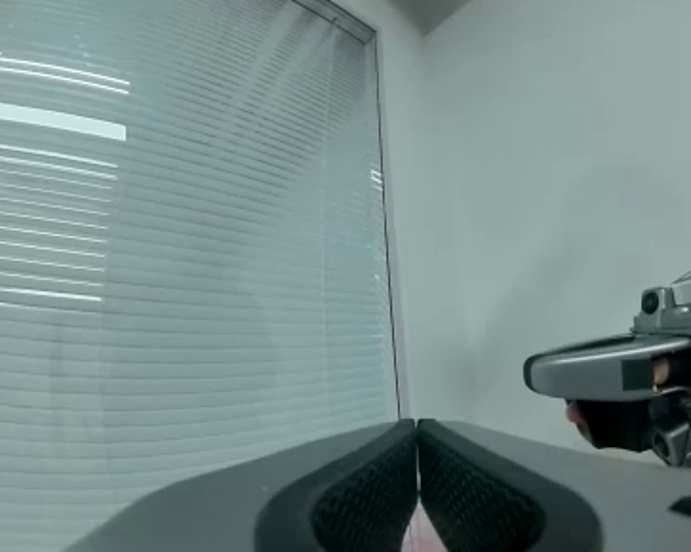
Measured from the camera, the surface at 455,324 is 70.4 centimeters away.
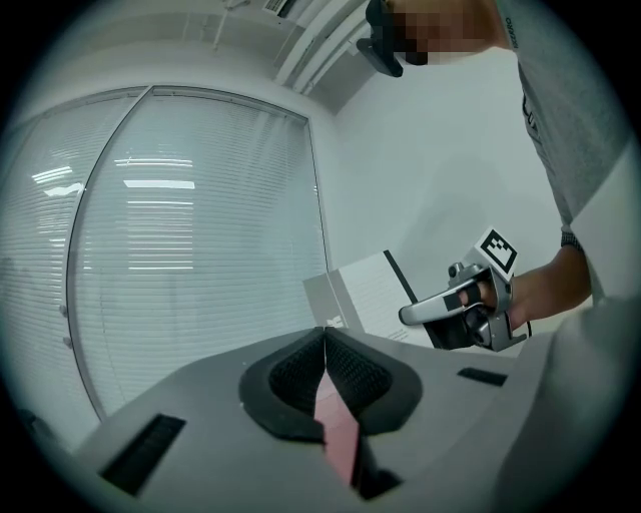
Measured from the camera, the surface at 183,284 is 37.6 centimeters away.
